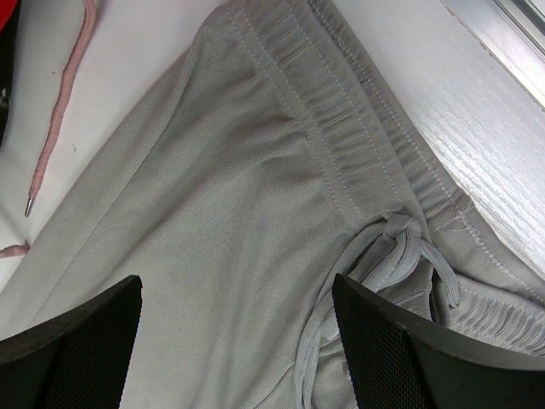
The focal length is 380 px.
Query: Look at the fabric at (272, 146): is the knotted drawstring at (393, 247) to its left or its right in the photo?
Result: right
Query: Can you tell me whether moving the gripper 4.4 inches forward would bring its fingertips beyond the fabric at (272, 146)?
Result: yes
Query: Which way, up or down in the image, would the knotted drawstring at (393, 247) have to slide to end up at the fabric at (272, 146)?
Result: up
